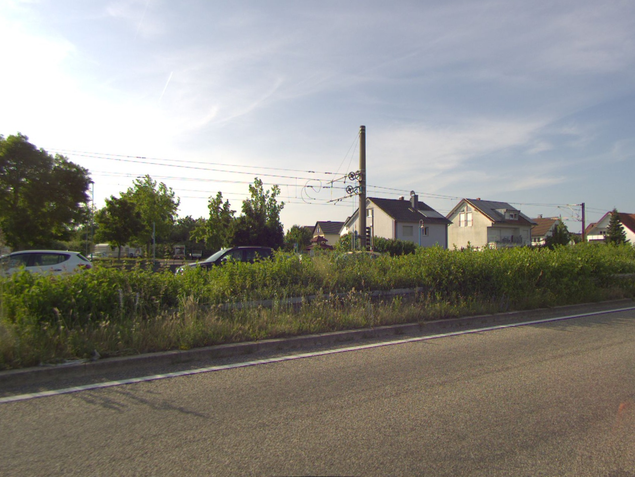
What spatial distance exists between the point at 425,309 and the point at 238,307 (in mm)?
3414

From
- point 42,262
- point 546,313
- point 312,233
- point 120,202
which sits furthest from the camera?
point 312,233

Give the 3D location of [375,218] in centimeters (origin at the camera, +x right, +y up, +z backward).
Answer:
(835, 271, -5587)

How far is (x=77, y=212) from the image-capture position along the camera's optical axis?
98.5 feet

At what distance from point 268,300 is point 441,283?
3770 mm

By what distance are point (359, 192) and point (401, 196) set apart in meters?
35.7

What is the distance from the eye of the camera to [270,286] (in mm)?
6998

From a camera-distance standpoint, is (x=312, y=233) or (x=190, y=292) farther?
(x=312, y=233)

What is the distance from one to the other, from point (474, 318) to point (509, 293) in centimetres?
165

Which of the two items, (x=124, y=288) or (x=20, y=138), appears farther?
(x=20, y=138)

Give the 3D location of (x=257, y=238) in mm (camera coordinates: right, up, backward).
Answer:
(-6109, 39, -39839)

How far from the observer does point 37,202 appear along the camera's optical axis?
2532 cm

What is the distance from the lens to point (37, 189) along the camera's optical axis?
2515cm

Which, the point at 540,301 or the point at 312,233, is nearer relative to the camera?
the point at 540,301

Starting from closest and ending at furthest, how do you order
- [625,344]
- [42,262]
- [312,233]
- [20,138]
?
[625,344]
[42,262]
[20,138]
[312,233]

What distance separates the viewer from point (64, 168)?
90.3ft

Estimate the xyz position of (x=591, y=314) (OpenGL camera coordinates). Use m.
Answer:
(5.80, -1.54, -8.24)

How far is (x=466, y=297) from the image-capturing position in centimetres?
784

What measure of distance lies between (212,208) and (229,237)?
50.9 feet

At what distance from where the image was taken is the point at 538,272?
959 centimetres

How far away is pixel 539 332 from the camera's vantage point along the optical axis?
6.49m

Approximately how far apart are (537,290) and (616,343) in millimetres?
3533

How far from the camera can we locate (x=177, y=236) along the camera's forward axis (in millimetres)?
65964
